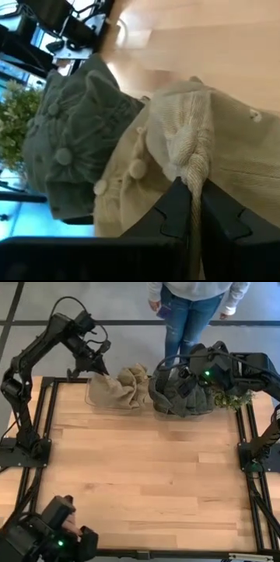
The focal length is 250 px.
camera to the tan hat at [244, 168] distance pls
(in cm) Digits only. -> 15.6
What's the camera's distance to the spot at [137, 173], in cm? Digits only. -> 20.8
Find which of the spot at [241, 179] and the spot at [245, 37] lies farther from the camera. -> spot at [245, 37]
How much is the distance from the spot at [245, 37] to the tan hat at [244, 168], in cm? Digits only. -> 31.7
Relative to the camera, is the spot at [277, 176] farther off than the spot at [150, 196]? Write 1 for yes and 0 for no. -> 0
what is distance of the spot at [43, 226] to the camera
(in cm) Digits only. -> 228.8
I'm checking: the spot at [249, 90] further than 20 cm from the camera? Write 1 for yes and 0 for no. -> 1
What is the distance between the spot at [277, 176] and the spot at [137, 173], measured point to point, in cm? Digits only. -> 10.5
